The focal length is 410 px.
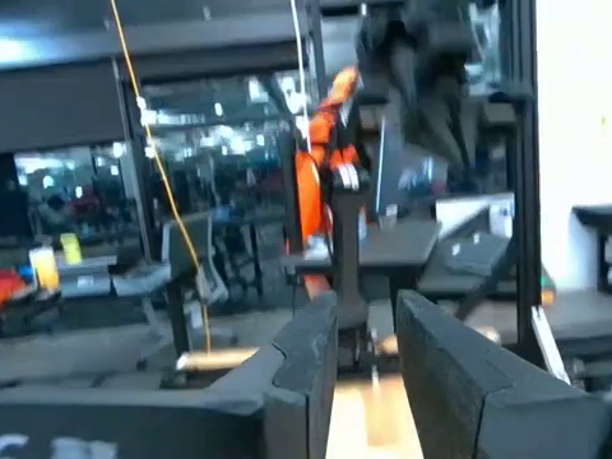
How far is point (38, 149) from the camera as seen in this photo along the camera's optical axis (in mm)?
3414

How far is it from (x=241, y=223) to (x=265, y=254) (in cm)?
34.6

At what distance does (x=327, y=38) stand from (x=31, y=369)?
333.3 cm

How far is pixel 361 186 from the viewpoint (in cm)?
70.9

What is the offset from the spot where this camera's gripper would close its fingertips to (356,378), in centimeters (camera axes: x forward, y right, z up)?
(69.2, 8.4, -27.1)

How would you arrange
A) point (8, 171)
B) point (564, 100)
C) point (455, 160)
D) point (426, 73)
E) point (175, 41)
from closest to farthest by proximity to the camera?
1. point (455, 160)
2. point (426, 73)
3. point (564, 100)
4. point (175, 41)
5. point (8, 171)

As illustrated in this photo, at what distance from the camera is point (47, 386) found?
9.005 ft

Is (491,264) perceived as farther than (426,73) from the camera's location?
Yes

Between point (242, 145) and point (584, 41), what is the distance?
2.673 m

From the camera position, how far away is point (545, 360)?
28.88 inches

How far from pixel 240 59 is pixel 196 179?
1.057 m

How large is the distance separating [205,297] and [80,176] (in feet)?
5.575

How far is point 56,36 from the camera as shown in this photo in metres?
3.168

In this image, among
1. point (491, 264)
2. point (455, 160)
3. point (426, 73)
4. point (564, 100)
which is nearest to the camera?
point (455, 160)

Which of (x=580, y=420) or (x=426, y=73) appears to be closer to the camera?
(x=580, y=420)

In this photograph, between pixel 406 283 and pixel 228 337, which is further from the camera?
pixel 228 337

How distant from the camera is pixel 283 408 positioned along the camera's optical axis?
4.2cm

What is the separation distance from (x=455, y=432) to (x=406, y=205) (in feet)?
3.971

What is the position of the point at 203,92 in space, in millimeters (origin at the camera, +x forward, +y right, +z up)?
(3489, -851, 1141)

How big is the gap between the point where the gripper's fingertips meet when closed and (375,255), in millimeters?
1129

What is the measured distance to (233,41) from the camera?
10.503 ft

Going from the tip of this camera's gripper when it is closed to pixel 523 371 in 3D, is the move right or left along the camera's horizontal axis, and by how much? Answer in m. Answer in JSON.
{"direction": "right", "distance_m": 0.018}

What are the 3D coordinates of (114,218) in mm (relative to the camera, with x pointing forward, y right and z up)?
(3606, -1638, 92)

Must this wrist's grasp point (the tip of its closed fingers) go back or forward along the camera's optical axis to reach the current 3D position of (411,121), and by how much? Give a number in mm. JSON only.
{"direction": "forward", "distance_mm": 319}

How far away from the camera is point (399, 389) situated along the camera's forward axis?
74.8 cm

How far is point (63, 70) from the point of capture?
3.264 metres

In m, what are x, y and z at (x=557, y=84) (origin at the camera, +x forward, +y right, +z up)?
(2.837, 1.791, 1.029)
